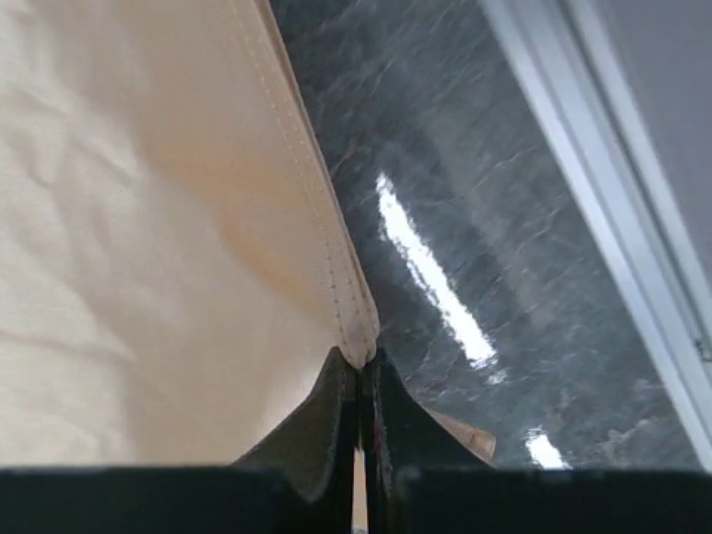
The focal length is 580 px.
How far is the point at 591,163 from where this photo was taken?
0.202 meters

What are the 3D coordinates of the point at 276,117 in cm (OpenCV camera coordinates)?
(-2.5, -4.8, 18.7)

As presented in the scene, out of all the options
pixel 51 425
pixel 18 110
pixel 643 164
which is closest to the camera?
pixel 18 110

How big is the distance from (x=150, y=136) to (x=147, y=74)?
0.062 feet

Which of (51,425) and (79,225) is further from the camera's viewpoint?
(51,425)

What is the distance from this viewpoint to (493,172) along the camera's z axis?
200mm

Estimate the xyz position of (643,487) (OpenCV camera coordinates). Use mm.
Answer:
(17, 13, 33)

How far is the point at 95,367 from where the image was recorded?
216mm

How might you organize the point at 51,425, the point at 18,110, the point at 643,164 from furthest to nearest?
the point at 51,425 > the point at 643,164 > the point at 18,110

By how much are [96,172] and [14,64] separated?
0.038 metres

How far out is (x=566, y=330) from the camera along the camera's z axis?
0.732 ft

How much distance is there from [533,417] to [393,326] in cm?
7.4

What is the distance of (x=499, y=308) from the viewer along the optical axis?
21.8 centimetres

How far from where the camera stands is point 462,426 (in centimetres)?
23.4

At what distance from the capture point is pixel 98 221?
0.640 ft

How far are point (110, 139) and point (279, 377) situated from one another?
0.101 metres

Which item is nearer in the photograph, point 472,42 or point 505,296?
point 472,42

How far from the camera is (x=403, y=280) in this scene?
21.1 cm

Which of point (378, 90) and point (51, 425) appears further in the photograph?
point (51, 425)

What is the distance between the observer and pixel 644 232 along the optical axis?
0.699ft

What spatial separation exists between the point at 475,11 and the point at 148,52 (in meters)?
0.102

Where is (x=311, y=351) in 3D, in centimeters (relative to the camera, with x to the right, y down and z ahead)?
(-1.6, 3.1, 21.4)
